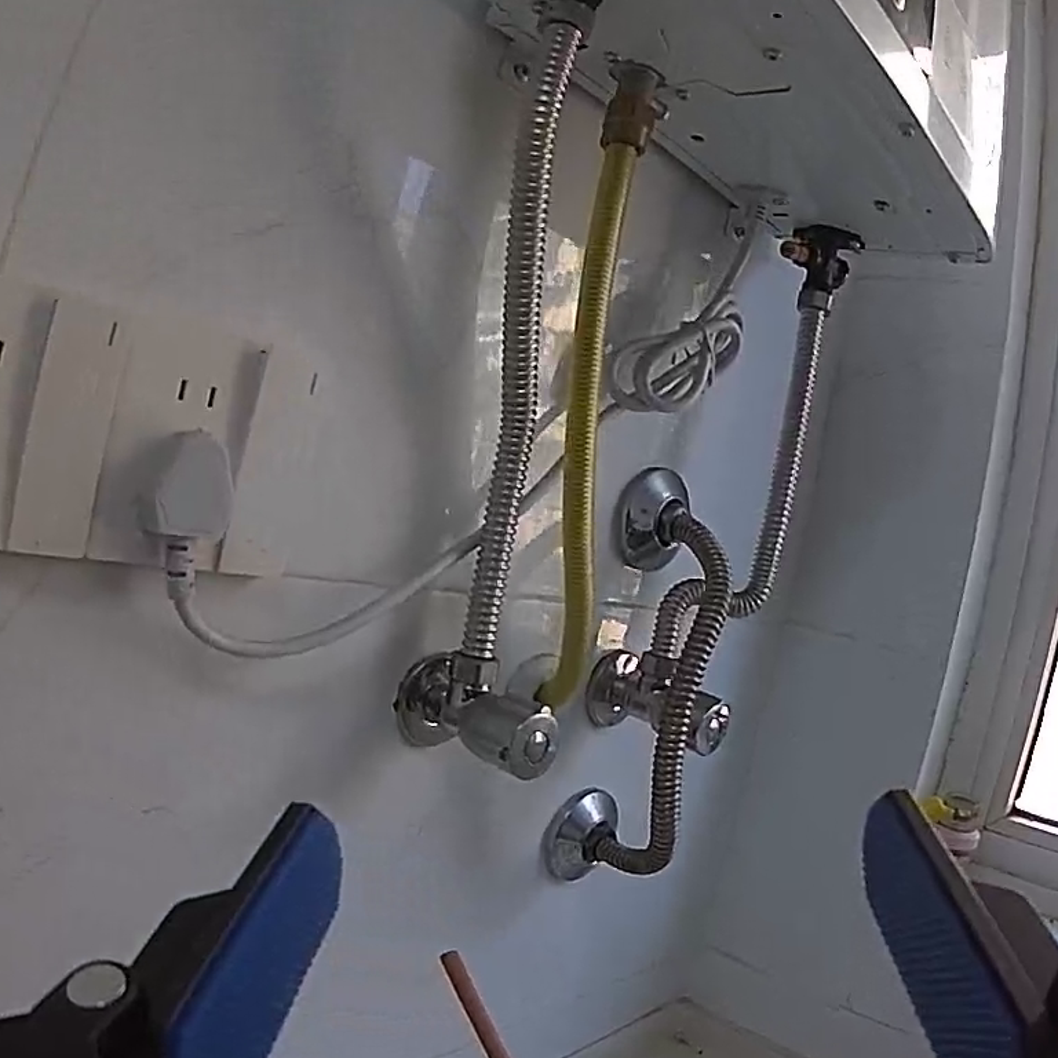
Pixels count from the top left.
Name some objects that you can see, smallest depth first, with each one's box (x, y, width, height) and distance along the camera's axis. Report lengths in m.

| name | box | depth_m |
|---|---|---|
| white power plug | [141, 430, 93, 114] | 0.267 |
| white wall socket | [84, 314, 182, 255] | 0.270 |
| silver metal hose | [460, 0, 132, 665] | 0.285 |
| yellow gas hose | [540, 66, 116, 642] | 0.347 |
| silver metal hose | [588, 515, 145, 361] | 0.441 |
| chrome valve | [584, 650, 148, 106] | 0.509 |
| silver metal hose | [652, 304, 177, 353] | 0.512 |

